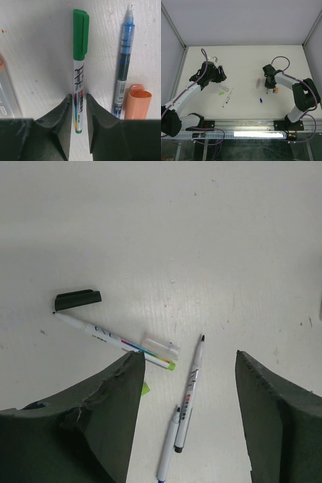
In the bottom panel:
**Question:** Is the black cap at (78, 300) on the left or right of the gripper as seen in the photo?
A. right
B. left
**Answer:** B.

